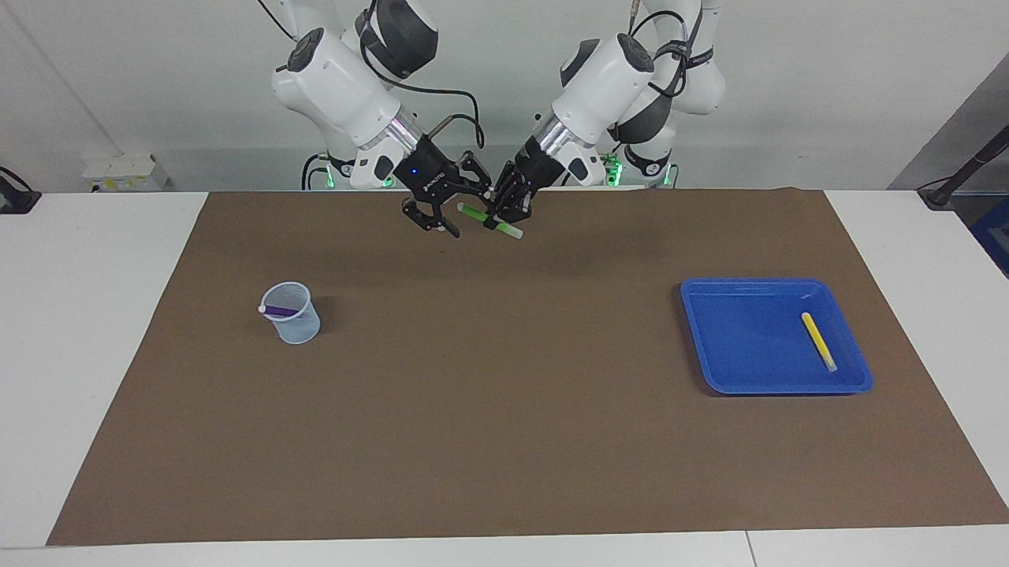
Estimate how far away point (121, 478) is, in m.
0.825
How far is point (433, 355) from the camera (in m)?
0.972
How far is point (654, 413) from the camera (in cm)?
91.2
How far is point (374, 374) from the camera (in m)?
0.945
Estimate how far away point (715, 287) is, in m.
1.058
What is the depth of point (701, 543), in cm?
77.8
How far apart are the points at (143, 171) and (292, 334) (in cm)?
139.6
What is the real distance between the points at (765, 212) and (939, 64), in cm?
117.3
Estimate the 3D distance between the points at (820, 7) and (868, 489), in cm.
145.3
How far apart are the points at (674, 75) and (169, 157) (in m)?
1.918
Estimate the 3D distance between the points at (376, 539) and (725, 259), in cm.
92.3
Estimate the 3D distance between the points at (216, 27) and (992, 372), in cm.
217.4
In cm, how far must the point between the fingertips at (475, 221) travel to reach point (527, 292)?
30.5
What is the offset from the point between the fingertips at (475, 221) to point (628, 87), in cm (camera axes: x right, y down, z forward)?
21.2, -15.6, -16.9
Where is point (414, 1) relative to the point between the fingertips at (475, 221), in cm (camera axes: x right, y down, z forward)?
-7.1, -27.0, -16.9
